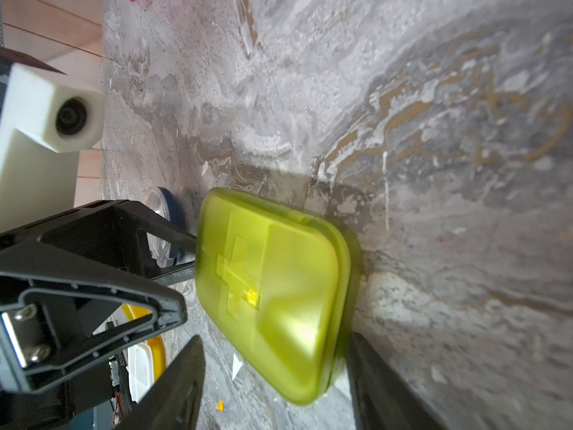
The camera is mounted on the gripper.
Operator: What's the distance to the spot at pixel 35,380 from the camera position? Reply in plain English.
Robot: 10.9 cm.
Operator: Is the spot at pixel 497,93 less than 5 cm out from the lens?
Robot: Nope
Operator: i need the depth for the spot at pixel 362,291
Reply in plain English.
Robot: It's 9.6 cm away.
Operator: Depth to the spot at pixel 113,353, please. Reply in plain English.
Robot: Approximately 11.6 cm.
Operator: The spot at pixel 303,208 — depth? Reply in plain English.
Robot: Estimated at 11.5 cm.
